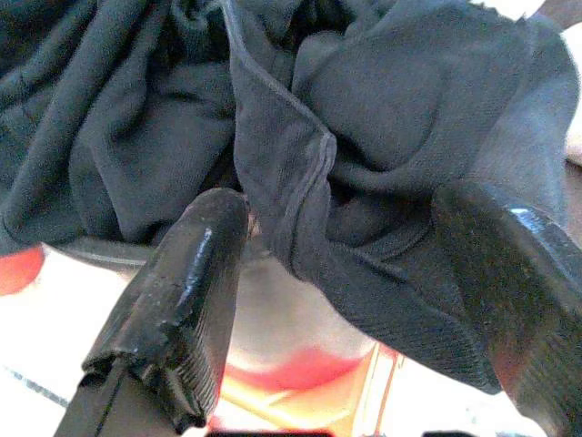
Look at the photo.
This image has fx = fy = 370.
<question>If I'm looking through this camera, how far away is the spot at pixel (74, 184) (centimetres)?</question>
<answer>Estimated at 15 cm.</answer>
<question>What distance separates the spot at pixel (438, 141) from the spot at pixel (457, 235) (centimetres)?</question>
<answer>roughly 3 cm</answer>
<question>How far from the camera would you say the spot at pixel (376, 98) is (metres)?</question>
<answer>I'd say 0.12 m.</answer>
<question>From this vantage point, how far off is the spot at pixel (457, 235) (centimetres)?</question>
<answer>Looks like 9 cm.</answer>
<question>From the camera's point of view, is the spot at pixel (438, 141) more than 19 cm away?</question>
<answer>No.</answer>
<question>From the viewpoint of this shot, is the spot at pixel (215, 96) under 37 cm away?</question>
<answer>Yes.</answer>
